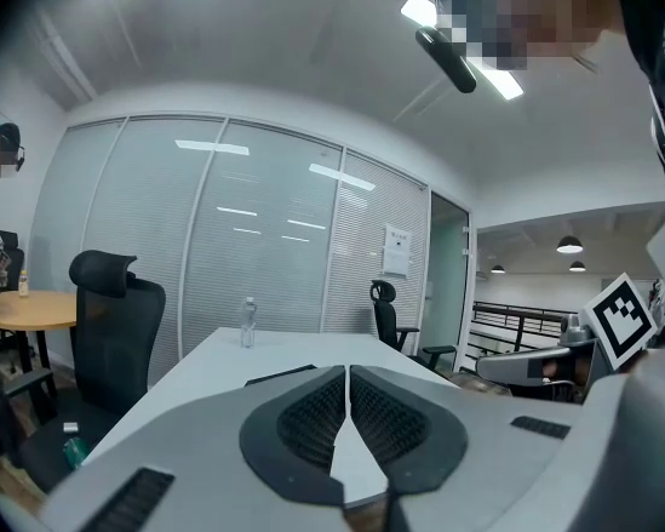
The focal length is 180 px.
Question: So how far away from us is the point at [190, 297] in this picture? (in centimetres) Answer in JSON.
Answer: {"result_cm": 115.2}

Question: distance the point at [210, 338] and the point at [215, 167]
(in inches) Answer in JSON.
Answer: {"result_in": 50.5}

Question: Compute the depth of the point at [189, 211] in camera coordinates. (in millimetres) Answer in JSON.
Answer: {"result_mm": 1181}

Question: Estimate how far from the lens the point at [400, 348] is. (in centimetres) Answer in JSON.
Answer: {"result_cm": 153.9}

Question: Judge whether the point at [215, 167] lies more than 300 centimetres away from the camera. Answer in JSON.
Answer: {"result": false}

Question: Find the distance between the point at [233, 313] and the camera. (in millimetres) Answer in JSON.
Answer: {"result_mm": 1243}

